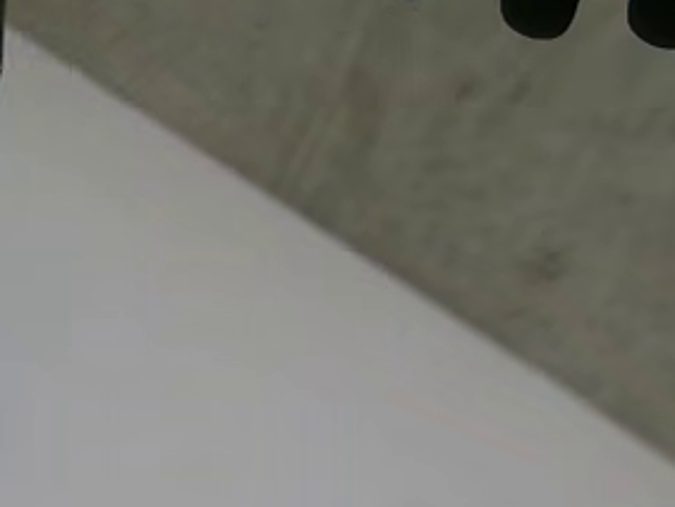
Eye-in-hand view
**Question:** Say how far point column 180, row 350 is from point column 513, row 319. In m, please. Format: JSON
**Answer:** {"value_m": 0.307}

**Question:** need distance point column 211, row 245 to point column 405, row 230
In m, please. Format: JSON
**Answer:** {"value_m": 0.178}

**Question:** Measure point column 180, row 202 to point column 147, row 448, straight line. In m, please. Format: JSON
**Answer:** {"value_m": 0.289}

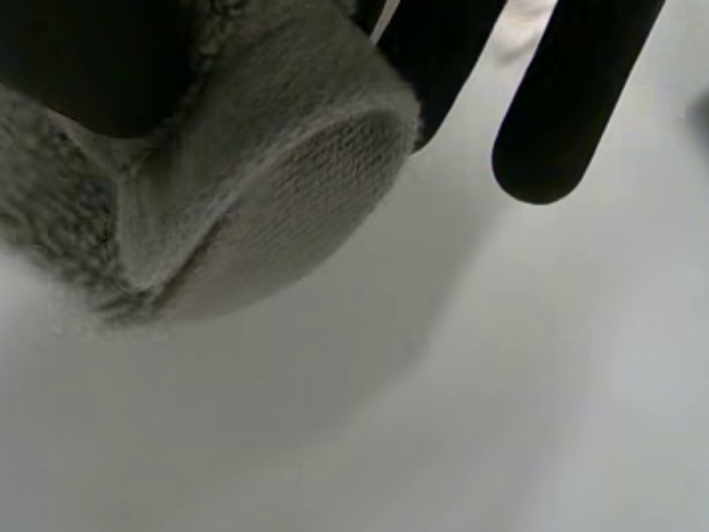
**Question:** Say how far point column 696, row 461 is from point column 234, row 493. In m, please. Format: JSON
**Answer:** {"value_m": 0.125}

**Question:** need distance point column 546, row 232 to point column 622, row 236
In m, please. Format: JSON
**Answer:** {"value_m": 0.025}

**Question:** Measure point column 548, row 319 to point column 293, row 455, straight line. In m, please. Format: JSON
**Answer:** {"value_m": 0.079}

